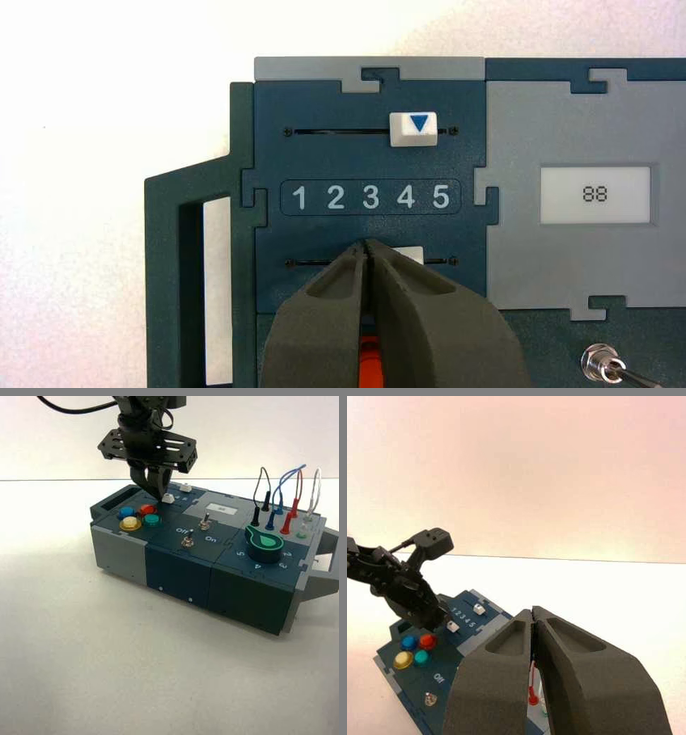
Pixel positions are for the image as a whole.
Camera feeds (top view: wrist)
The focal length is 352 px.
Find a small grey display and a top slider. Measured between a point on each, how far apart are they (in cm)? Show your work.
Small grey display: at (595, 196), depth ≈ 15.4 cm
Top slider: at (413, 129), depth ≈ 13.7 cm
Gap in the image plane ≈ 8.8 cm
Depth gap = 15.4 − 13.7 = 1.7 cm
Straight-line distance = √(gap in the image plane² + depth gap²) = √(8.8² + 1.7²) = 9.0 cm
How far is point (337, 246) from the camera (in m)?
0.151
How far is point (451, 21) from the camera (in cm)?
23.9
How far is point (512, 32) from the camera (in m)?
0.239
